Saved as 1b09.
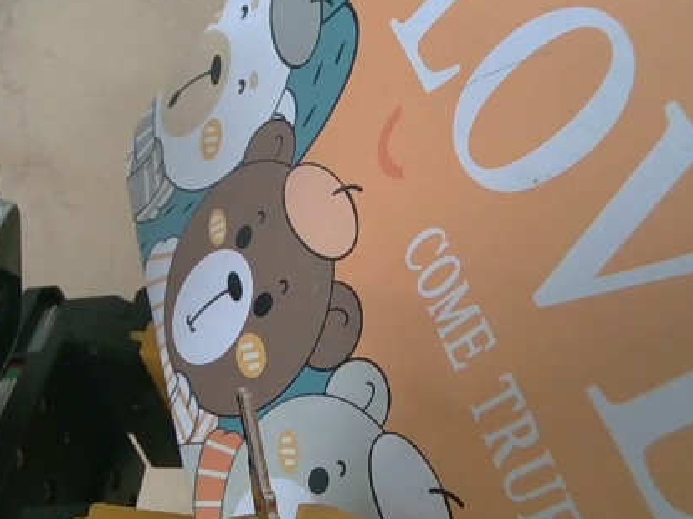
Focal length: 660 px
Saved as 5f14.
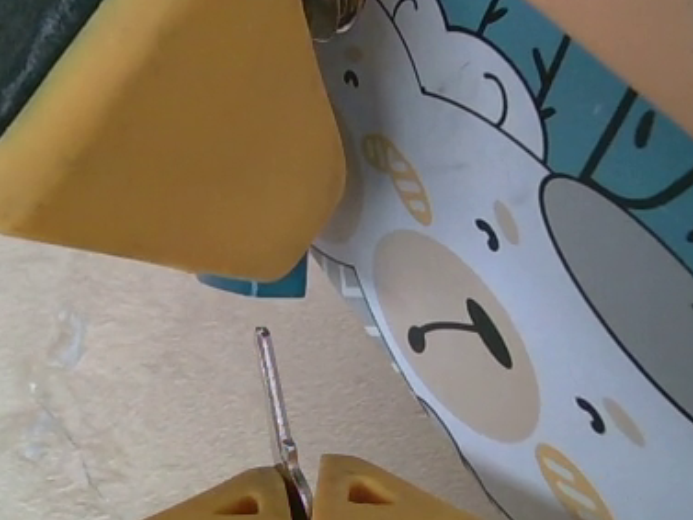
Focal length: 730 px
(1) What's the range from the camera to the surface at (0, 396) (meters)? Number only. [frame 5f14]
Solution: 0.167
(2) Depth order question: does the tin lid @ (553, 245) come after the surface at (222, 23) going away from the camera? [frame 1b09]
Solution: no
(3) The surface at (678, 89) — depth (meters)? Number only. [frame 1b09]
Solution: 0.079
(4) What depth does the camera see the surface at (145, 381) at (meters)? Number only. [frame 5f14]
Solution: 0.165
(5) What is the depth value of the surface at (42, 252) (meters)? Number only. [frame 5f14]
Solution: 0.183
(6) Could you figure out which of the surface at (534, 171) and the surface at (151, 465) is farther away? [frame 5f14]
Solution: surface at (151, 465)
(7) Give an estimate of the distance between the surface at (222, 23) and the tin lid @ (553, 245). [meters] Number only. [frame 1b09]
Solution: 0.095
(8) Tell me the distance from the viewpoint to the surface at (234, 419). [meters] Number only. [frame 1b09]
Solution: 0.119
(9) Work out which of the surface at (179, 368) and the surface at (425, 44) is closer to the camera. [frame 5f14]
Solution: surface at (425, 44)
